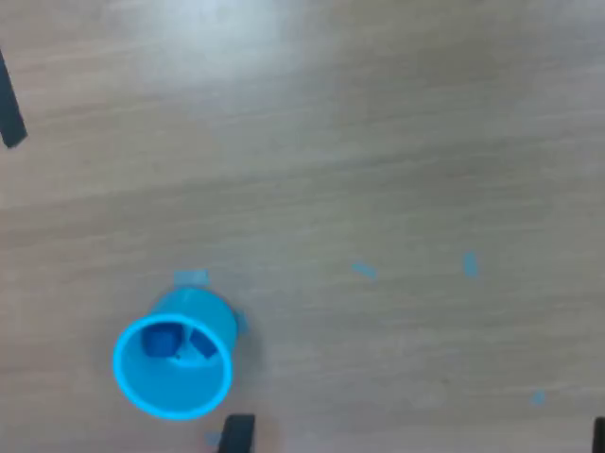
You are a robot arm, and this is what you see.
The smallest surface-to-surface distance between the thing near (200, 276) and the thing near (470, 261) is 9 inches.
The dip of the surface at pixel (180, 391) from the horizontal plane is 90°.
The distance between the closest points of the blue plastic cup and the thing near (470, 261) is 8 inches.
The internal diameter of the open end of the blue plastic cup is 4 inches.
